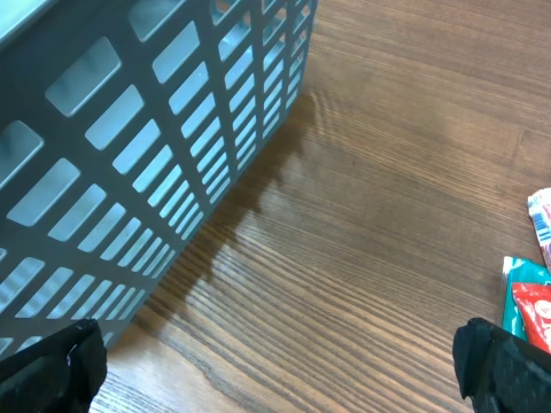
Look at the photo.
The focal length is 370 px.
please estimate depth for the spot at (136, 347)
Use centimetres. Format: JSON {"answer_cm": 31.9}
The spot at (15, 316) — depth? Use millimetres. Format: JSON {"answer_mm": 155}
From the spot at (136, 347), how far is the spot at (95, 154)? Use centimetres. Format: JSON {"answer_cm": 23.4}
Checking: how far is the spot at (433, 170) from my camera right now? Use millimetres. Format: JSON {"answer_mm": 359}
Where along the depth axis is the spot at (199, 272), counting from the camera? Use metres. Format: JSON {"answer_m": 0.338}
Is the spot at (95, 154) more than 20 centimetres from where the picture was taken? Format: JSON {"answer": false}
